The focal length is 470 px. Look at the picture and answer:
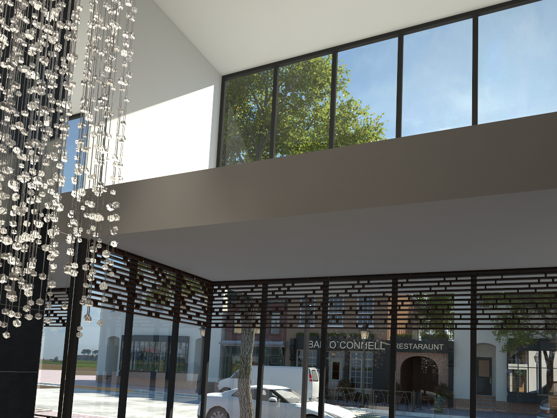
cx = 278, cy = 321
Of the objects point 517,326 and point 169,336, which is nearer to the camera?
point 517,326

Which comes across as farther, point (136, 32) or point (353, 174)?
point (136, 32)

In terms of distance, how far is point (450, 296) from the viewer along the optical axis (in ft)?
17.4

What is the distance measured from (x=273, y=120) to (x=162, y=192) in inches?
118

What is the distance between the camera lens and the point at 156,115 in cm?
568

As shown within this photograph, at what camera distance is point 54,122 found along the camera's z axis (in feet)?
14.4

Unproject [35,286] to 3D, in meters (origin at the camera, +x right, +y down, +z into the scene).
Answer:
(-2.18, -0.32, 4.20)

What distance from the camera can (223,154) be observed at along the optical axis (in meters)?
6.87

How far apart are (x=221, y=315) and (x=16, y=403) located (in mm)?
2957

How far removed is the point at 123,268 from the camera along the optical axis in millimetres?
5181

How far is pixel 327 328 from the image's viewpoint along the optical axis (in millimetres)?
5808

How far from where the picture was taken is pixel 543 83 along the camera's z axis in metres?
5.15

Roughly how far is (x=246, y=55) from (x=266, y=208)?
3.96 m

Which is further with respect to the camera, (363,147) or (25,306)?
(363,147)

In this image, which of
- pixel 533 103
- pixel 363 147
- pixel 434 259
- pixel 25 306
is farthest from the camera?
pixel 533 103

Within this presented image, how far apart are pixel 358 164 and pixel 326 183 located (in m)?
0.27

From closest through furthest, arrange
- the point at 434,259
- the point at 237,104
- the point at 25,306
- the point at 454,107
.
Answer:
the point at 25,306 → the point at 434,259 → the point at 454,107 → the point at 237,104

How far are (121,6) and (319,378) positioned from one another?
421 cm

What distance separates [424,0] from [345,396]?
15.5ft

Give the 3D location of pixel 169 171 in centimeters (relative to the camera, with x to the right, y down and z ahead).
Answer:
(-137, -189, 592)

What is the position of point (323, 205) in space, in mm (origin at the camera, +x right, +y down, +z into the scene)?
(344, -880, 3551)

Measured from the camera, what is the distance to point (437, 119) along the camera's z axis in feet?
18.4

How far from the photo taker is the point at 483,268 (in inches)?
198
